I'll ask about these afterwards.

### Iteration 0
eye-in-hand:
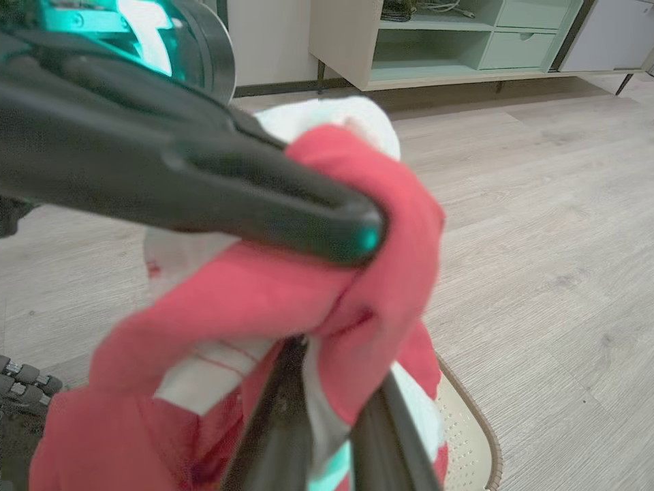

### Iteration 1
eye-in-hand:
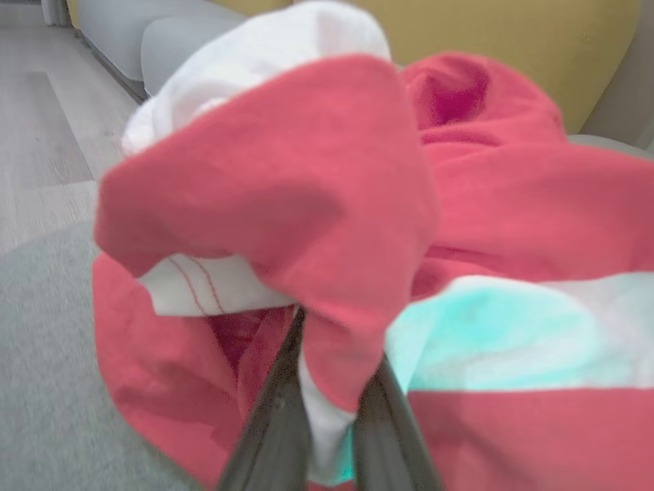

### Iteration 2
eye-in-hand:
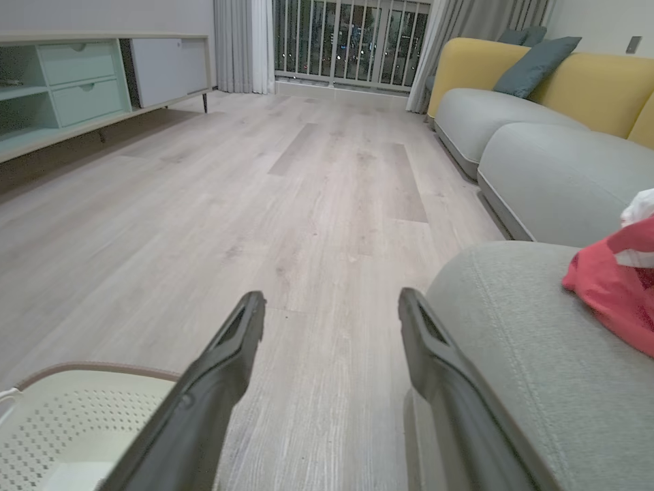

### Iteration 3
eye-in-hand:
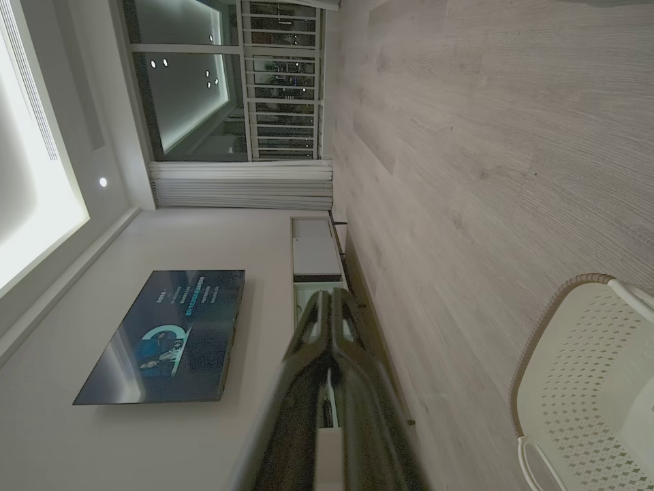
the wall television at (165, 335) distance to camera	6.2 ft.
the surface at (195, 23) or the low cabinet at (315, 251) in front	The low cabinet at (315, 251).
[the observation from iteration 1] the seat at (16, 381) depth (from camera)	0.5 ft.
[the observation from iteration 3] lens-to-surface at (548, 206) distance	2.1 ft.
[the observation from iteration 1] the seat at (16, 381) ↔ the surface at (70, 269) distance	0.2 ft.
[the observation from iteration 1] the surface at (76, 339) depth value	0.5 ft.
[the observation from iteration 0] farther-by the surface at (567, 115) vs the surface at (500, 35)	1.4 ft.
